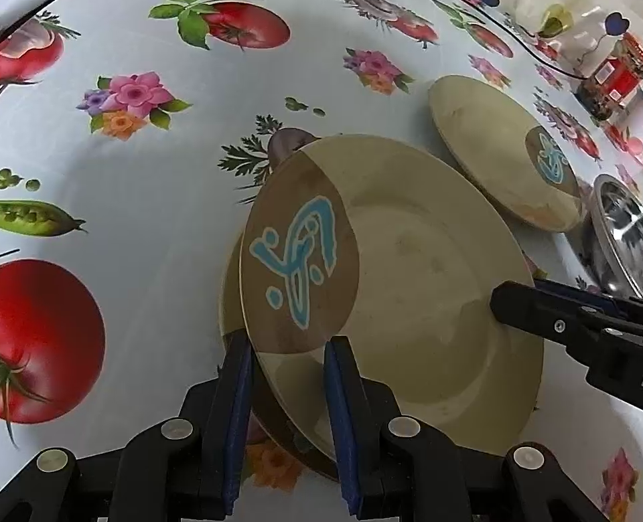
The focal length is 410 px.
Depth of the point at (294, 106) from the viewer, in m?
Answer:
0.233 m
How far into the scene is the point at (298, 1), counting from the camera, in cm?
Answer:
30.4 cm
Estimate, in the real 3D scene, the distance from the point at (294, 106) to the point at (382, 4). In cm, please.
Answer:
23.4 cm
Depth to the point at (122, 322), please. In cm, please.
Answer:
14.4 cm
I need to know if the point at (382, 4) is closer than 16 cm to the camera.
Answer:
nope
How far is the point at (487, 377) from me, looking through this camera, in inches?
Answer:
6.6 in
